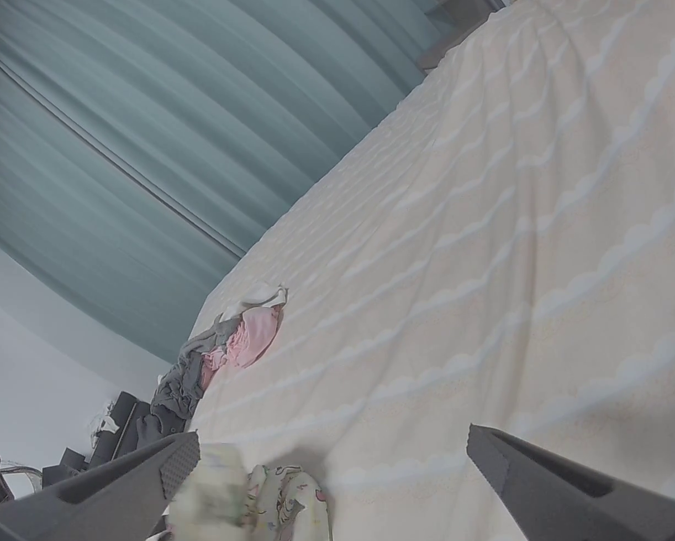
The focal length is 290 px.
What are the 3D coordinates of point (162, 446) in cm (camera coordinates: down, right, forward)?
(5.1, -5.2, 6.6)

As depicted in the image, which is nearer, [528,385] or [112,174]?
[528,385]

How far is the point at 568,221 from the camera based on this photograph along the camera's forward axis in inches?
8.08

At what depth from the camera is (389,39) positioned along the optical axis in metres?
1.11

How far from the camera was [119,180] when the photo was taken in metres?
1.38

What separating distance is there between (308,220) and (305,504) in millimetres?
786

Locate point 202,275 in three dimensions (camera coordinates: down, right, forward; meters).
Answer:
(0.023, -0.901, 1.792)

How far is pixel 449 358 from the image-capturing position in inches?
9.46

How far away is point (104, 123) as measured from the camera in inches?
46.63

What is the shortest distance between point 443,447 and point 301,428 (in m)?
0.20

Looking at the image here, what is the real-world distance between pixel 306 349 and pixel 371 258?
0.18 metres

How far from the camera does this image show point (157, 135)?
49.76 inches

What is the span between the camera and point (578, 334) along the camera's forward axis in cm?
16.4

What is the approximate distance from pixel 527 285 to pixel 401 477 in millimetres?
189

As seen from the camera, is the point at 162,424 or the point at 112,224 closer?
the point at 162,424

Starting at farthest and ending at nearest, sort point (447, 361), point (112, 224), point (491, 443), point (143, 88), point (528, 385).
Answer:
1. point (112, 224)
2. point (143, 88)
3. point (447, 361)
4. point (528, 385)
5. point (491, 443)

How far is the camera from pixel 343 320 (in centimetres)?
40.8

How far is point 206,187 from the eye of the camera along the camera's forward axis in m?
1.45

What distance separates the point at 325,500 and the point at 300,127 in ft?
4.62

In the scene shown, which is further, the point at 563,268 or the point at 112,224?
the point at 112,224

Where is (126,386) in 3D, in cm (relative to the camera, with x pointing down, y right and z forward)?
(97.6, -181.4, 196.7)

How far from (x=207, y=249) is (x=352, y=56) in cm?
132.2

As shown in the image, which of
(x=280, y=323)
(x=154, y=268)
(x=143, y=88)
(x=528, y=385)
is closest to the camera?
(x=528, y=385)
